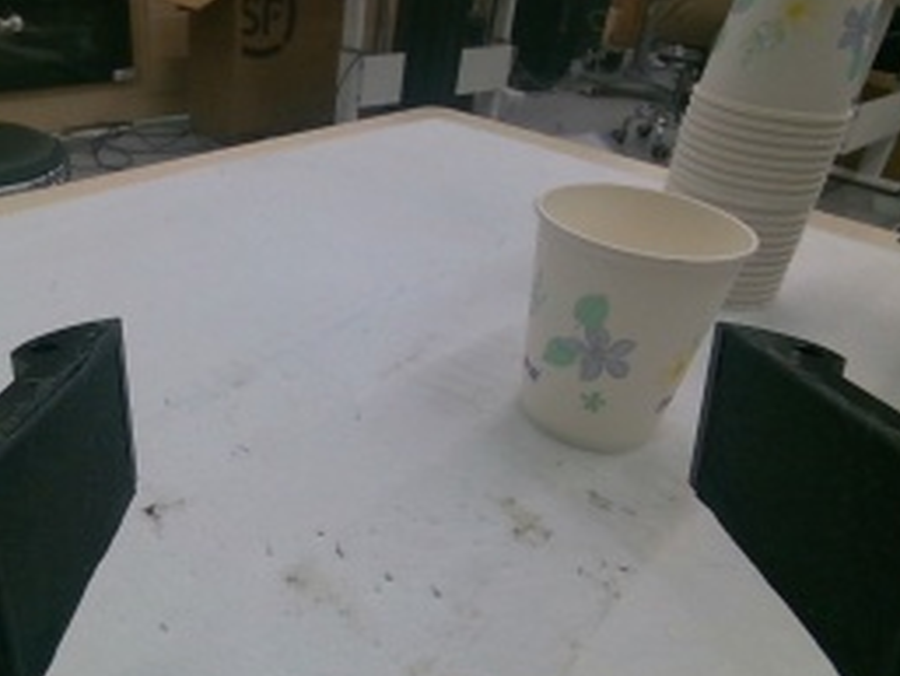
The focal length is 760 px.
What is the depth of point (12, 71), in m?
2.444
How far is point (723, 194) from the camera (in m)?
0.371
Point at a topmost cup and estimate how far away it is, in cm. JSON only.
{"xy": [786, 64], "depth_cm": 33.8}
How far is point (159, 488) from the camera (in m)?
0.242
